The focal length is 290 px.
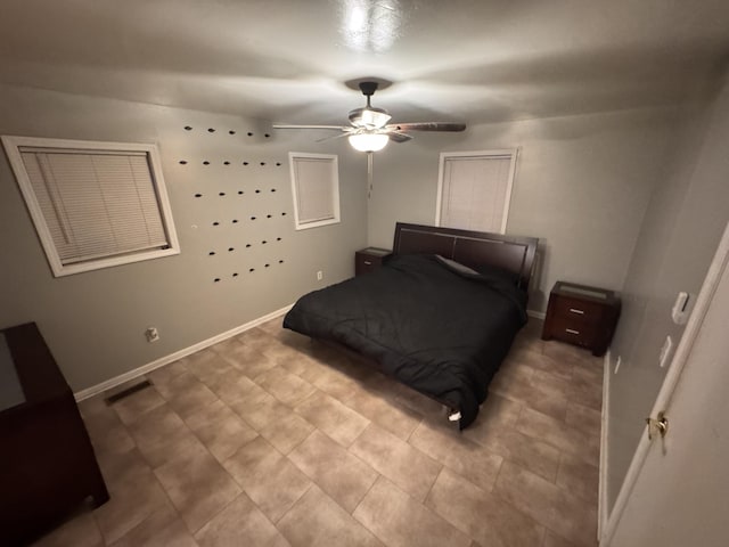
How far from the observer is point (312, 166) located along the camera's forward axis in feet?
12.4

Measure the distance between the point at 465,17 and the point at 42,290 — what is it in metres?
3.10

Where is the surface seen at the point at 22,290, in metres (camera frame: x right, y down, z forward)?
(-2.39, 0.12, 2.00)

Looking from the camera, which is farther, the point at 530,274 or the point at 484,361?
the point at 530,274

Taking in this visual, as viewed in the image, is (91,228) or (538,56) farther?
(91,228)

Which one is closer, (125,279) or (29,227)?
(29,227)

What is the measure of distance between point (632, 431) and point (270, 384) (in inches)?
95.1

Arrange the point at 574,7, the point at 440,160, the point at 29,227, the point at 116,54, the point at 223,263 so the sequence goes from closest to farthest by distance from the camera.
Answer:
the point at 574,7 → the point at 116,54 → the point at 29,227 → the point at 223,263 → the point at 440,160

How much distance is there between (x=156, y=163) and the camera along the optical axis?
2438 millimetres

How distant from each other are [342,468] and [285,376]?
1038 mm

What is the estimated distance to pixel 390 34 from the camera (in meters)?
1.27

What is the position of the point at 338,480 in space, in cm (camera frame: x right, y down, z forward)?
(-15, 125, 173)

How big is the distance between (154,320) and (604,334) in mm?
4223

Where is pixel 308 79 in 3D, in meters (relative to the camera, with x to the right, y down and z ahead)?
(-0.36, -1.26, 1.85)

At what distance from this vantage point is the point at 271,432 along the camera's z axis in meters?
2.05

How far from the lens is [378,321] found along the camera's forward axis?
2502 millimetres

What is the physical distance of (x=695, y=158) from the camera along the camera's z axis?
5.17 ft

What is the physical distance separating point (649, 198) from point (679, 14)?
2.22 meters

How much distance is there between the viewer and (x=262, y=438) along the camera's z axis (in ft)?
6.60

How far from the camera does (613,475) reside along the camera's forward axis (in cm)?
151

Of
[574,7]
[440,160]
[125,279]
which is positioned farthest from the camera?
[440,160]

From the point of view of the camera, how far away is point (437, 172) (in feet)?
12.6

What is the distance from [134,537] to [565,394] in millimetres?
2968
